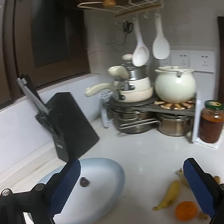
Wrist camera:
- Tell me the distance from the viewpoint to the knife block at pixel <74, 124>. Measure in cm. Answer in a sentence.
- The z-distance from the camera to the knife block at pixel <74, 124> is 43.6 centimeters.
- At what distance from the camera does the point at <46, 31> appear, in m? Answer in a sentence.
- Relative to the camera, the point at <46, 31> sits at a depth of 0.456 meters.
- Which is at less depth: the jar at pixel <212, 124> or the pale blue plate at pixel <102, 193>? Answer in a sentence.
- Between the jar at pixel <212, 124> and the pale blue plate at pixel <102, 193>, the one more in the foreground is the pale blue plate.
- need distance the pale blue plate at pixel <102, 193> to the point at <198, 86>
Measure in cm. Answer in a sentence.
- Going straight from the pale blue plate at pixel <102, 193> to the point at <198, 86> covers 54.3 centimeters.
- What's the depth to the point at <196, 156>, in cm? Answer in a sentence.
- The distance from the camera to the point at <196, 156> is 36.3 centimeters.
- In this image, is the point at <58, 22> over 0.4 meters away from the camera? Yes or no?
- yes
